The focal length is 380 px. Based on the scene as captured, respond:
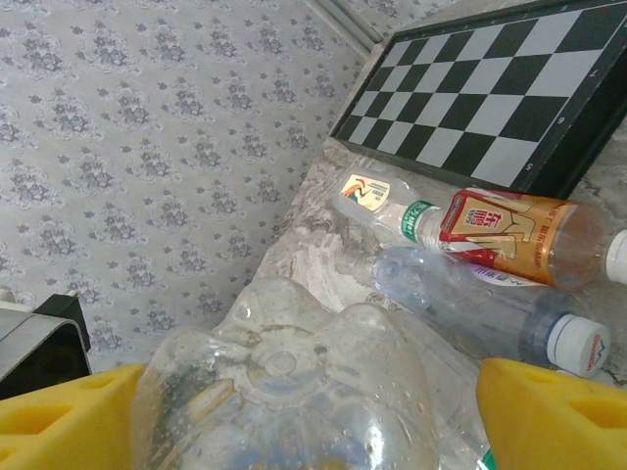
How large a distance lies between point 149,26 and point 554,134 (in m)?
0.578

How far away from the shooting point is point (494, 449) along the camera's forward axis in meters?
0.087

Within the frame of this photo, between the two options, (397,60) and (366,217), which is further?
(397,60)

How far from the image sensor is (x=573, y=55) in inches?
11.57

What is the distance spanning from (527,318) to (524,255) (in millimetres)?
42

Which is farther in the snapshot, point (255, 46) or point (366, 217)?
point (255, 46)

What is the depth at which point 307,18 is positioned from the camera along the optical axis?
2.276 ft

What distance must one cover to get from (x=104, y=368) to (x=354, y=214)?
0.501 meters

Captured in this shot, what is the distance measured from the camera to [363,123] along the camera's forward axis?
51.4cm

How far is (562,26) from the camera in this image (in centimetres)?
31.5

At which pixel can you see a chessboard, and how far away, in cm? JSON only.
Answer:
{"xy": [490, 88], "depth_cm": 35.1}

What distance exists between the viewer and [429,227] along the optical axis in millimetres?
327

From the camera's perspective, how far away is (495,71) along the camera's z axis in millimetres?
355

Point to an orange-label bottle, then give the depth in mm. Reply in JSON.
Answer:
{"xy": [500, 230], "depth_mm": 257}

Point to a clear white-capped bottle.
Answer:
(480, 313)

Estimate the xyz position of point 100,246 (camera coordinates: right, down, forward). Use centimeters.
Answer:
(-33.4, 1.7, 59.2)

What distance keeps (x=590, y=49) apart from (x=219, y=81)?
1.721ft

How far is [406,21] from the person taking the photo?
664 millimetres

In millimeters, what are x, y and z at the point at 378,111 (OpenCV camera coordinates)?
(83, -162, 497)
